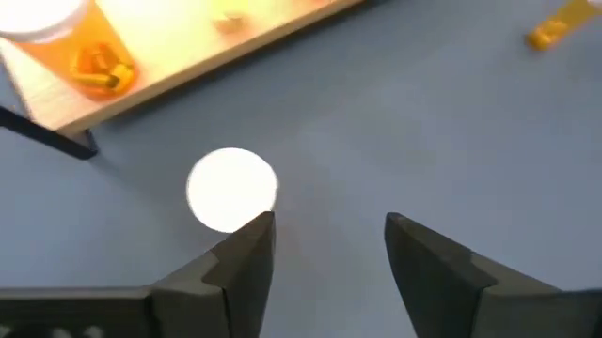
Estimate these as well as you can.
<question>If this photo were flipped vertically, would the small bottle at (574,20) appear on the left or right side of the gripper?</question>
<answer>right</answer>
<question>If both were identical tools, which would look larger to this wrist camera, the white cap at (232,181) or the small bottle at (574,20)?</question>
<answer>the white cap</answer>
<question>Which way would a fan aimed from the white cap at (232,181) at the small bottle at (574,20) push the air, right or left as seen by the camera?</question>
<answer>right</answer>
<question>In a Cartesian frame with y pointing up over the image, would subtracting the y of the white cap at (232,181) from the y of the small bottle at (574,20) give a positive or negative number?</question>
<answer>positive</answer>
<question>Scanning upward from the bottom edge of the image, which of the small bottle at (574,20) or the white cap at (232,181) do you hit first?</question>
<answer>the white cap</answer>
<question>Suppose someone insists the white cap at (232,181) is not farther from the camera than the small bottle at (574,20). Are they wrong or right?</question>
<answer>right</answer>
